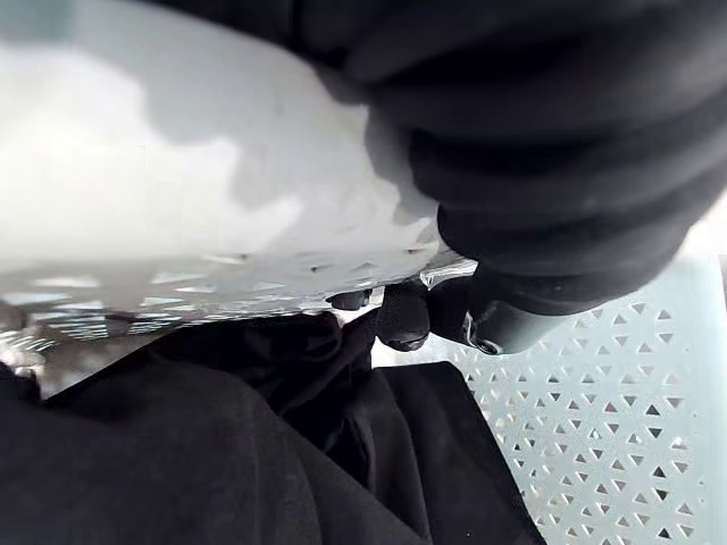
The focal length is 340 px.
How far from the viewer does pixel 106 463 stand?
6.8 centimetres

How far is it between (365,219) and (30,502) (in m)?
0.075

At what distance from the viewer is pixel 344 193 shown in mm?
62

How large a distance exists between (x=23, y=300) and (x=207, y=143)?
0.055m

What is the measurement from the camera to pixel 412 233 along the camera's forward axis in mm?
82

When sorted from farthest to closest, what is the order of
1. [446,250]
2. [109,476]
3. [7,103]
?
1. [446,250]
2. [109,476]
3. [7,103]

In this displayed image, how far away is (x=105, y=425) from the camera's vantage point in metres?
0.074

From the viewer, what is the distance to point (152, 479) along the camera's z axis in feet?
0.236

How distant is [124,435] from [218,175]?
0.062 meters

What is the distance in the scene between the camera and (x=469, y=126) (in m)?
0.048

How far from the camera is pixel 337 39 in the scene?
0.147 feet

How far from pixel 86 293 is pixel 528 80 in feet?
0.308

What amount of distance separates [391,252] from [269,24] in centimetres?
5.4

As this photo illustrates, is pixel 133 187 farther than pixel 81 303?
No

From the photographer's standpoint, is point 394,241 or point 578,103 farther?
point 394,241

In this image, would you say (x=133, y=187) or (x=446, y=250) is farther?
(x=446, y=250)

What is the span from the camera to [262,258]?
73mm

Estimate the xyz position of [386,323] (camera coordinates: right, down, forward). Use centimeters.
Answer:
(0.6, 1.5, 12.8)

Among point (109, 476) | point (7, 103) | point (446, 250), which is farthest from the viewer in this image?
point (446, 250)

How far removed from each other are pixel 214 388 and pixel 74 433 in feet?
0.119

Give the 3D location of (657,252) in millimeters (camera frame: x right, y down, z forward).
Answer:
(52, -6, 63)

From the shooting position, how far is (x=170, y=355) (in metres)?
0.150

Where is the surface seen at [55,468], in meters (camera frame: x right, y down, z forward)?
(-0.057, 0.033, 0.061)
